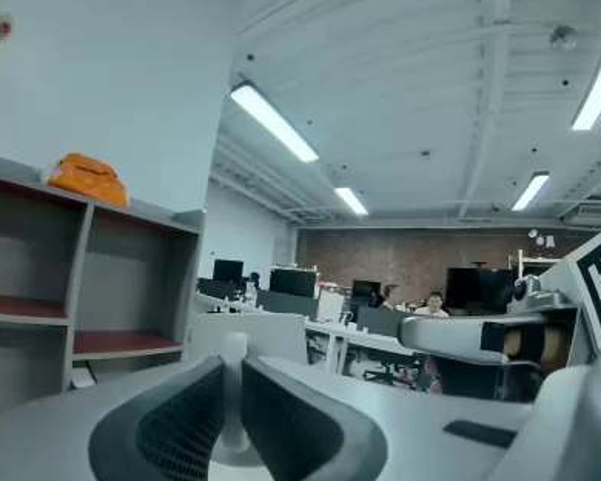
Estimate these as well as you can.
(1) Which is further into the scene, the spot at pixel (345, 221) or the spot at pixel (372, 369)? Tell me briefly.
Solution: The spot at pixel (345, 221).
(2) the depth at the spot at pixel (427, 221), in metres? A rough figure will do. Answer in a sentence.
Solution: I'd estimate 5.2 m.
(3) Could you estimate how far the spot at pixel (325, 133) is from the camera, in metres? A rough figure will do. Tell me briefly.
Solution: Close to 2.7 m.
(4) Compare the depth of the spot at pixel (419, 71) and the spot at pixel (330, 261); which is closer to the camera? Answer in a sentence.
Solution: That would be the spot at pixel (419, 71).
(5) How far does the camera sit from the spot at pixel (410, 147), in metres? A rough figure will do. Tell me briefly.
Solution: Maybe 2.9 m.
